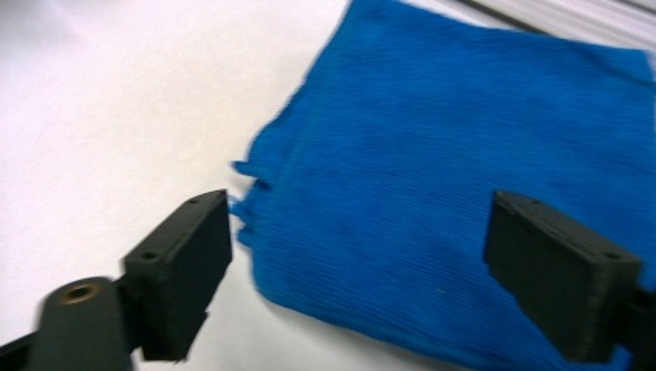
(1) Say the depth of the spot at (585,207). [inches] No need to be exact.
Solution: 5 inches.
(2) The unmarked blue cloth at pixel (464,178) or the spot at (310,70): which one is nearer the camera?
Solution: The unmarked blue cloth at pixel (464,178).
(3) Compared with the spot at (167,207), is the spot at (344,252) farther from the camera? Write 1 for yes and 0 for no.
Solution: 0
